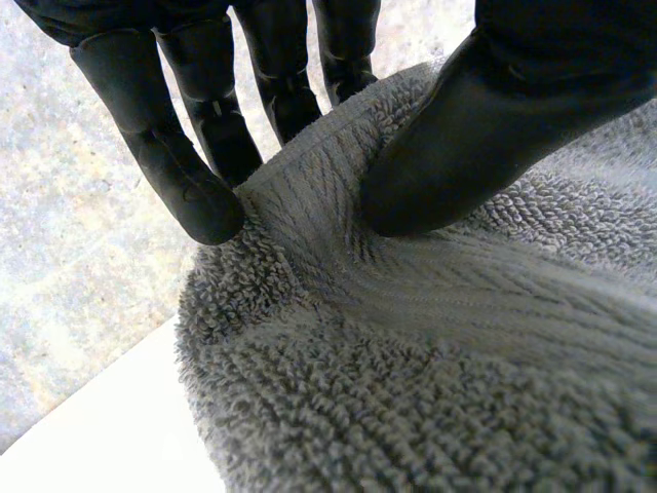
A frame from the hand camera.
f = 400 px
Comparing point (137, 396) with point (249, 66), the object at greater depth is point (249, 66).
